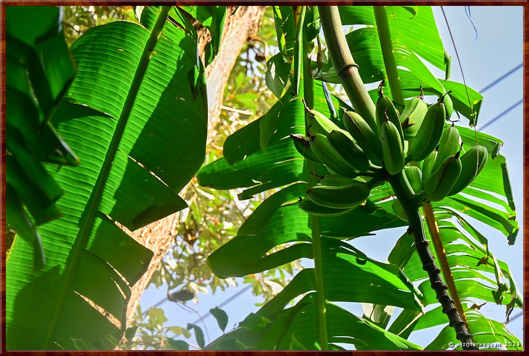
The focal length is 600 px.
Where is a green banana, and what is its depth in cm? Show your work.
Position in the image: (428, 133)
Edge pixels: (414, 160), (442, 97)
Size in pixels = sqrt((442 - 414)^2 + (160 - 97)^2) = 69 px
Physical size: about 14.1 cm
Distance = focal length * physical size / size in pixels = 600 * 14.1 / 69 = 122.6 cm
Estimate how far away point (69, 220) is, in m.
1.449
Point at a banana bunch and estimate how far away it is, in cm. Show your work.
Position in the image: (387, 155)
Edge pixels: (300, 154), (484, 147)
Size in pixels = sqrt((484 - 300)^2 + (154 - 147)^2) = 184 px
Physical size: about 37.4 cm
Distance = focal length * physical size / size in pixels = 600 * 37.4 / 184 = 122.0 cm
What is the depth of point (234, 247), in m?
1.614
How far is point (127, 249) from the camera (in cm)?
150.8
